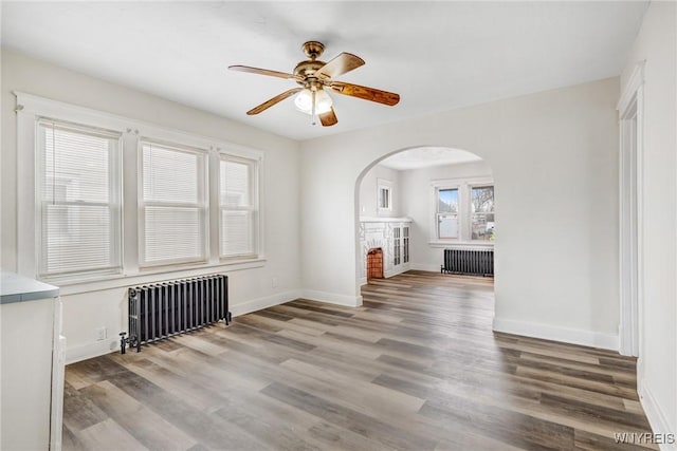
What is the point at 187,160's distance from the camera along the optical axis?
12.9 feet

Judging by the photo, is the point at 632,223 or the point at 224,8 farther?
the point at 632,223

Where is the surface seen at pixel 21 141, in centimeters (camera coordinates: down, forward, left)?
(-70, 266, 263)

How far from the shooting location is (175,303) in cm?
358

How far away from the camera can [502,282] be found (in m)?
3.73

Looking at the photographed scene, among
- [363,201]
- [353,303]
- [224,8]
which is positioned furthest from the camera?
[363,201]

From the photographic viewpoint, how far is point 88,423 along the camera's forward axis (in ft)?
6.72

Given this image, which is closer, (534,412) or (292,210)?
(534,412)

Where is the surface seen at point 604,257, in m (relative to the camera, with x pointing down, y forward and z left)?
(0.32, 3.19, -2.66)

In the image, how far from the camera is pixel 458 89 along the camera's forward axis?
11.2 feet

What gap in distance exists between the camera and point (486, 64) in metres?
2.87

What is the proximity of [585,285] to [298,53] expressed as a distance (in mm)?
3576

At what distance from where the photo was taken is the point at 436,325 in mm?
3943

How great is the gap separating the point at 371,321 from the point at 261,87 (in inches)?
121

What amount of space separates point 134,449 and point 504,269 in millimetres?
3702

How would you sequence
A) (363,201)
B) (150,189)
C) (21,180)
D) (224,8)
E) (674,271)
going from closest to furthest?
(674,271)
(224,8)
(21,180)
(150,189)
(363,201)

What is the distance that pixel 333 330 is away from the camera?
3.82 meters

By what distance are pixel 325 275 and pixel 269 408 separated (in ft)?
10.1

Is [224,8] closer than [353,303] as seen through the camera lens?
Yes

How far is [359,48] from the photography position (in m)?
2.58

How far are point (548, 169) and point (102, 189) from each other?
4.63 m

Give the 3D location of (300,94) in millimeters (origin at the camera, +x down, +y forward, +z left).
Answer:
(-1074, 2619, 308)

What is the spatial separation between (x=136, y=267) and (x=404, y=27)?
3393 millimetres
